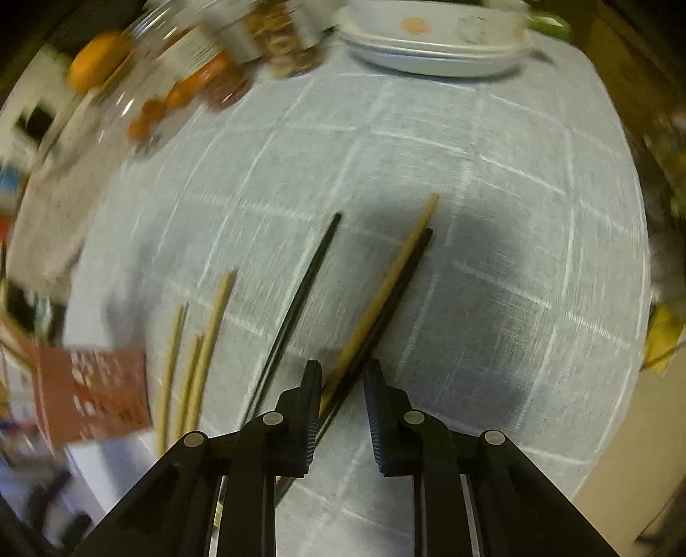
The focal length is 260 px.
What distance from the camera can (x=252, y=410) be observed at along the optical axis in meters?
0.14

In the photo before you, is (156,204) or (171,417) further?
(156,204)

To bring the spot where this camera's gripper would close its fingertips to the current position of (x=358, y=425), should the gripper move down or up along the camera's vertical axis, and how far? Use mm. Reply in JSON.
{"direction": "down", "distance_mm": 24}

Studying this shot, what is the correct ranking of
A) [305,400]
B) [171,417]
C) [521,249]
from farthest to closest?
[171,417], [521,249], [305,400]

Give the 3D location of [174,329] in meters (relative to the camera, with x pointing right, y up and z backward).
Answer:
(-0.120, -0.020, -0.159)

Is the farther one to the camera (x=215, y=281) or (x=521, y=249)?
(x=215, y=281)

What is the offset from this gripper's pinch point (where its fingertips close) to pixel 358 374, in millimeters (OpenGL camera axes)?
(5, 1, 5)

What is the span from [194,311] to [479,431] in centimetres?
18.3

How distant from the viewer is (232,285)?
0.496 feet

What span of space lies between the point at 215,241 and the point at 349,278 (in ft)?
0.32

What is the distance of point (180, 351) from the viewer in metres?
0.15

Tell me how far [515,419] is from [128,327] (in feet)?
0.95

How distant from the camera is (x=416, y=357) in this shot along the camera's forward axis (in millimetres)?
118

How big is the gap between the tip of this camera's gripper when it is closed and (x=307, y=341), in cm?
2.6

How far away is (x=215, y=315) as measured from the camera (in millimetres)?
150

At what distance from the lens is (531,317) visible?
0.347ft

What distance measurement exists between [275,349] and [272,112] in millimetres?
189

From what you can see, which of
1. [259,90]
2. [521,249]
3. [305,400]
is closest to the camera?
[305,400]

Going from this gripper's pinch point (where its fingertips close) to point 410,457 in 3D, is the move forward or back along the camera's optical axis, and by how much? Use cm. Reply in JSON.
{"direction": "back", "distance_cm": 6.4}

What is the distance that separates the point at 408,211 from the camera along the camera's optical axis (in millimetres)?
130

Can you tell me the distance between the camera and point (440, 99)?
136mm

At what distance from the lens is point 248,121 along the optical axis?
0.18 metres

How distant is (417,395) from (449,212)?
0.09 m

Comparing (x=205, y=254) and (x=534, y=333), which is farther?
(x=205, y=254)

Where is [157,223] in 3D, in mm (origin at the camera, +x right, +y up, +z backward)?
(-169, 70, -187)

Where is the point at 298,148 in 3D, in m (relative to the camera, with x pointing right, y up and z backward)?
(-0.032, 0.104, -0.157)

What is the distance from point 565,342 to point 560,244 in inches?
2.06
